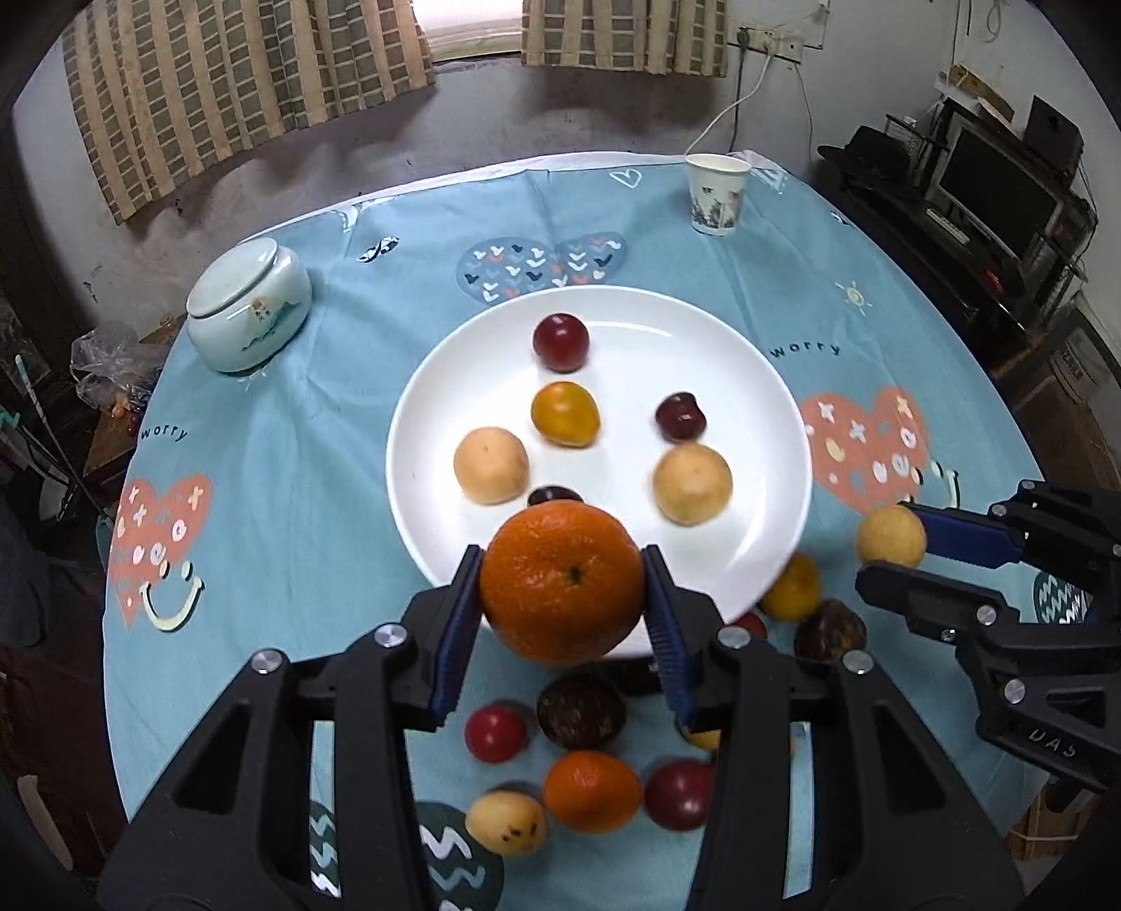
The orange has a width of 1.6 in.
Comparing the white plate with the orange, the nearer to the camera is the orange.
